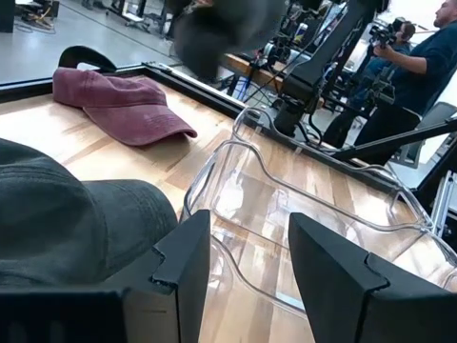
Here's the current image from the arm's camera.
If the rule is 'grab the maroon hat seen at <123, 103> unless it is closer to the camera than the dark grey cloth cap seen at <25, 227>', should the maroon hat be grabbed?

yes

To spot the maroon hat near the end of an edge-to-edge sweep of the photo, should the sweep begin at the right or left edge?

right

When handing tools across in bottom-to-top image order, which of the maroon hat or the dark grey cloth cap seen at <25, 227> passes over last?

the maroon hat

Stitching this image onto the left end of a panorama, would the maroon hat sit nearer the stitch line than the far edge?

no

Suppose a depth sensor's output is colored so far things are bright and near things are dark. Which of the dark grey cloth cap seen at <25, 227> or the maroon hat shows up darker?

the dark grey cloth cap

